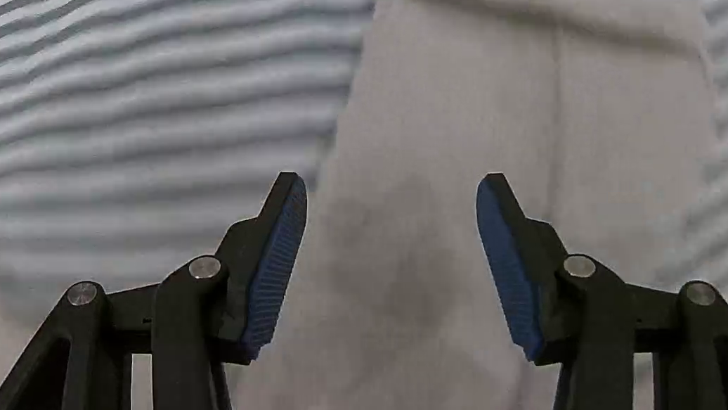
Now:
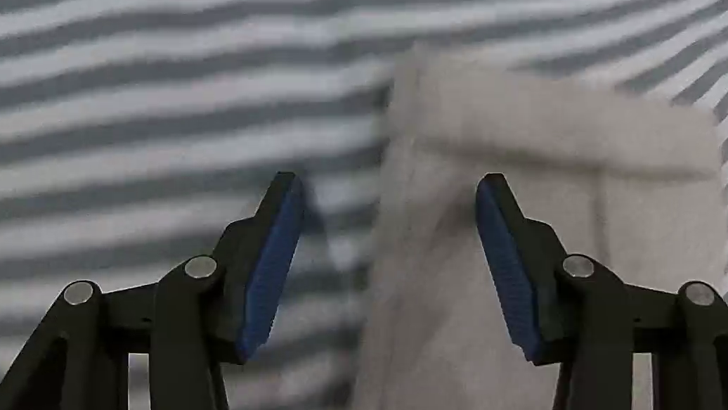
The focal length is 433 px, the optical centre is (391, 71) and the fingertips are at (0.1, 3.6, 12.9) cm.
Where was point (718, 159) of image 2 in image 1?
[708, 44]
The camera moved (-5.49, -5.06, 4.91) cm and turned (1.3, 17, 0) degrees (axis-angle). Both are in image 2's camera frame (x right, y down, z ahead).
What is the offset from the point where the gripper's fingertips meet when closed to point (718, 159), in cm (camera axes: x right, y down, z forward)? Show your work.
In image 1: (708, 44)
Lens distortion: too large to triangulate
Depth by eye ≈ 15.8 cm
Right of the camera ≈ 15.5 cm
Down from the camera ≈ 4.1 cm
Offset = (right, down, depth) - fingertips = (15.5, 4.1, 15.8) - (0.1, 3.6, 12.9) = (15.4, 0.5, 2.9) cm
Would closing now pinch that exact spot? no
